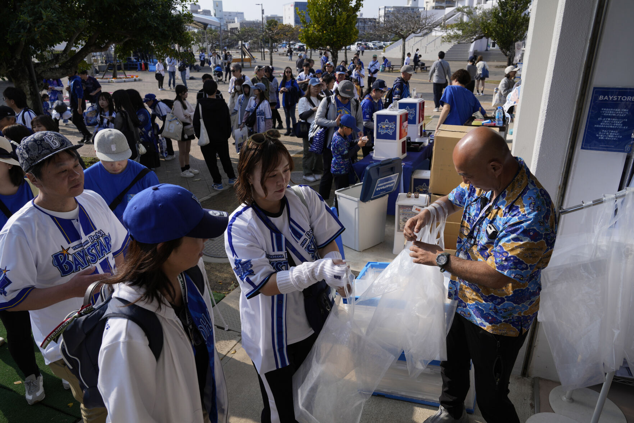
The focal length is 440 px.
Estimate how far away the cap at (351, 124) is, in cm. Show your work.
Edges: (340, 121), (360, 129)
Real span ≈ 25.5 cm
Span in the image = √((360 − 340)² + (129 − 121)²) = 22 px
Distance = focal length × real span ÷ span in the image = 440 × 25.5 ÷ 22 = 510.0 cm
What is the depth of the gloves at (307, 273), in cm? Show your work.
Edges: (276, 278), (345, 272)
Real span ≈ 25.6 cm
Span in the image = √((345 − 276)² + (278 − 272)²) = 69 px
Distance = focal length × real span ÷ span in the image = 440 × 25.6 ÷ 69 = 163.2 cm
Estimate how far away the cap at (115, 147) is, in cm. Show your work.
Edges: (93, 145), (129, 146)
Real span ≈ 19.6 cm
Span in the image = √((129 − 93)² + (146 − 145)²) = 36 px
Distance = focal length × real span ÷ span in the image = 440 × 19.6 ÷ 36 = 239.6 cm
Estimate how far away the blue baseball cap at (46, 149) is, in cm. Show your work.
Edges: (24, 171), (81, 145)
Real span ≈ 24.0 cm
Span in the image = √((81 − 24)² + (171 − 145)²) = 63 px
Distance = focal length × real span ÷ span in the image = 440 × 24.0 ÷ 63 = 167.6 cm
